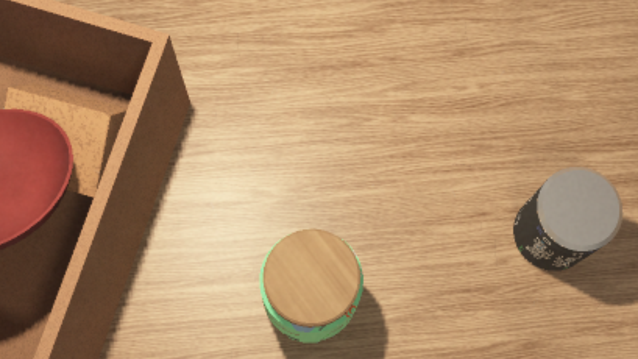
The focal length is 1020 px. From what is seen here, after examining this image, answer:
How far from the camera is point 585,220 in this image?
859 millimetres

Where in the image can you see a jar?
[311,284]

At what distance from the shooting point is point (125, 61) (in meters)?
0.90

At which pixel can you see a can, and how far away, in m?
(568, 219), 0.859 m

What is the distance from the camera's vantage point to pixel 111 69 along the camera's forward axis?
0.93 metres

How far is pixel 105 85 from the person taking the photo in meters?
0.99

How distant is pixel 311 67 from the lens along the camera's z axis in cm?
100.6

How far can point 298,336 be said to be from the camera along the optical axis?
2.917ft

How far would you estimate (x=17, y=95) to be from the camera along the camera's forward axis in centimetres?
88.3

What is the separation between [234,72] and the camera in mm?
1003
